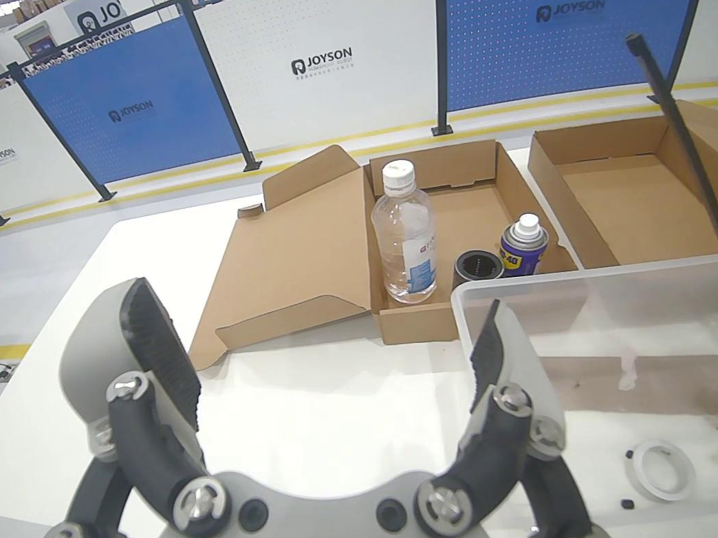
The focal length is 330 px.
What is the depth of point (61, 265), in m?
2.43
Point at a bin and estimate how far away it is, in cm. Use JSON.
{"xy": [473, 297], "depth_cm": 30.9}
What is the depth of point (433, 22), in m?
1.92
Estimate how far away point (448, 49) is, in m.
2.02
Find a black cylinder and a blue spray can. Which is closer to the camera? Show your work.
Black cylinder: at (476, 269), depth ≈ 36.7 cm
Blue spray can: at (523, 246), depth ≈ 33.1 cm
Comparison: 33.1 < 36.7
Closer to the camera: blue spray can
